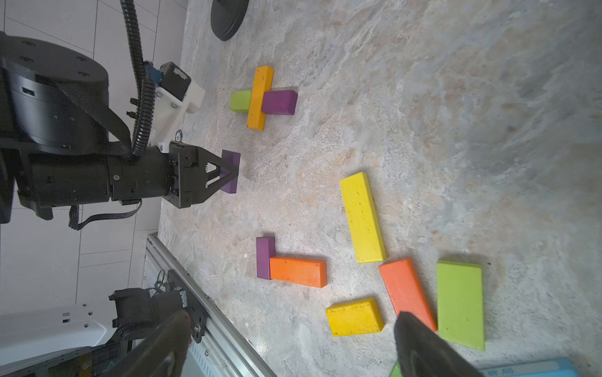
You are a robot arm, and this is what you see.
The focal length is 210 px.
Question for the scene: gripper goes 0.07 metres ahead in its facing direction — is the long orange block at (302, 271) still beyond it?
yes
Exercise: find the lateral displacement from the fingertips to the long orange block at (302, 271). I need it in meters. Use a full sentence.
The left/right displacement of the long orange block at (302, 271) relative to the tool tip is 0.012 metres right.
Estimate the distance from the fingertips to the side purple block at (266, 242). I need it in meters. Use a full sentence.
From the end effector fingertips to the side purple block at (266, 242) it is 0.237 metres.
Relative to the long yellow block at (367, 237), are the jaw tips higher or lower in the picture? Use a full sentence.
In the picture, the jaw tips appear lower than the long yellow block at (367, 237).
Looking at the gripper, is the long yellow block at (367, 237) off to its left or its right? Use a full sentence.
For alignment with the long yellow block at (367, 237), the direction of travel is right.
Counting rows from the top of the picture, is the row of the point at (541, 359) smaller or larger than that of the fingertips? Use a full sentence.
The row number is larger for the point at (541, 359).
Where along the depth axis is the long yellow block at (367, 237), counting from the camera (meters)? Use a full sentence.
By my estimate, the long yellow block at (367, 237) is 0.228 metres from the camera.
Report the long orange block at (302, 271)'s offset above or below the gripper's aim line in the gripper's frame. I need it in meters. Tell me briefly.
It's 0.118 metres down in the gripper's frame.
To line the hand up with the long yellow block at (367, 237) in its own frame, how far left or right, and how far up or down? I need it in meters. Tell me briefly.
You'd move 0.080 metres right and 0.048 metres down.
